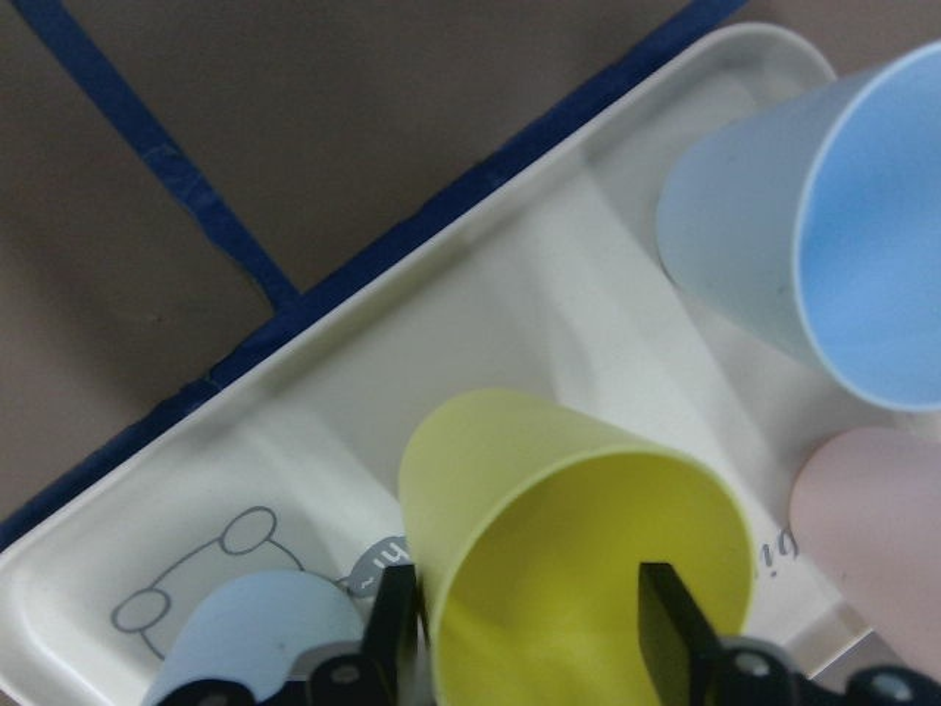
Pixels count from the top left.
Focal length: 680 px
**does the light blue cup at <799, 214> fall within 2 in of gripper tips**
No.

